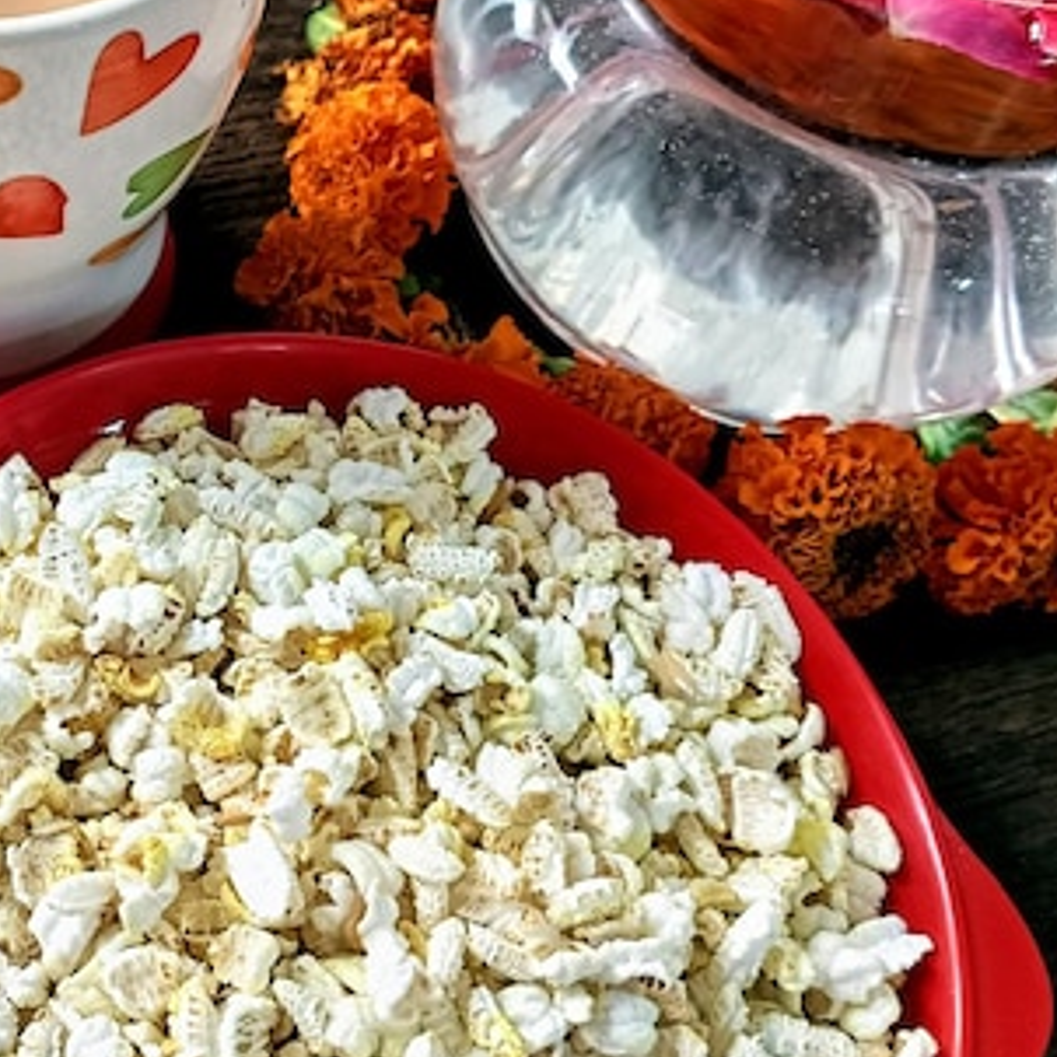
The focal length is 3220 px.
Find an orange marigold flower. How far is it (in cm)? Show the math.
Pixel: (834, 505)
Edges: (733, 439), (922, 565)
Apparent size = √((922 − 733)² + (565 − 439)²) = 227 px
Real size ≈ 3.4 cm
Depth = focal length × real size ÷ apparent size = 3220 × 3.4 ÷ 227 = 48.2 cm
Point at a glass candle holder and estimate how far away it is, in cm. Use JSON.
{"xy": [852, 29], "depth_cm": 45.8}
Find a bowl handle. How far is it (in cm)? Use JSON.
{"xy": [995, 995], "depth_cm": 44.2}
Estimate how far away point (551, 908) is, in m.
0.43
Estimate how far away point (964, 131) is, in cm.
47.1
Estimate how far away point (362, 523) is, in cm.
46.0
